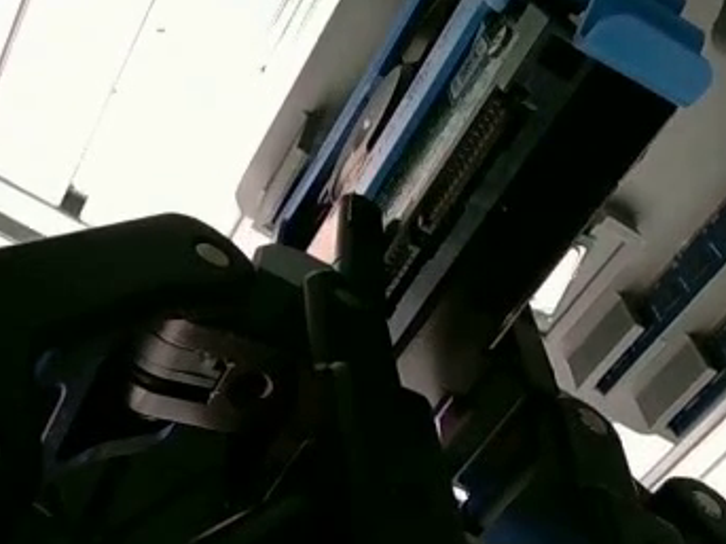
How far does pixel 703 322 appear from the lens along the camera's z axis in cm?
33.5

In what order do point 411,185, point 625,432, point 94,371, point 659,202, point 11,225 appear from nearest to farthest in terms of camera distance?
point 94,371, point 411,185, point 659,202, point 11,225, point 625,432

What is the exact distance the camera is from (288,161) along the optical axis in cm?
30.6

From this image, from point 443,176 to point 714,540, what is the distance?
0.235ft

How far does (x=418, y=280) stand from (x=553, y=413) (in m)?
0.03

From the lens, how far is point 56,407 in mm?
93

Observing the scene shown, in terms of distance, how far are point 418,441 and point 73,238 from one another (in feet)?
0.16

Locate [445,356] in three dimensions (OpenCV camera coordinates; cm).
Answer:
(1.4, 1.4, 13.9)

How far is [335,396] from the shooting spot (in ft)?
0.31

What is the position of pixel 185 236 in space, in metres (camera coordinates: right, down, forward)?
(-0.024, -0.005, 0.114)

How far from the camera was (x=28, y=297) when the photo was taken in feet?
0.29

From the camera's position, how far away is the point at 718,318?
1.096ft

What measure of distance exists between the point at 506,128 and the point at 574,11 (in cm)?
2.1

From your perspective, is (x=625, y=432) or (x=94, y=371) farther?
(x=625, y=432)

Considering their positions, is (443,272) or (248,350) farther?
(443,272)

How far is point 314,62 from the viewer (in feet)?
0.99

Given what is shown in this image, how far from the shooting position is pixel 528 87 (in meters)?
0.13

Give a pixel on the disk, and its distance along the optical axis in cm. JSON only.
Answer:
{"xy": [523, 106], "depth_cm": 13.3}
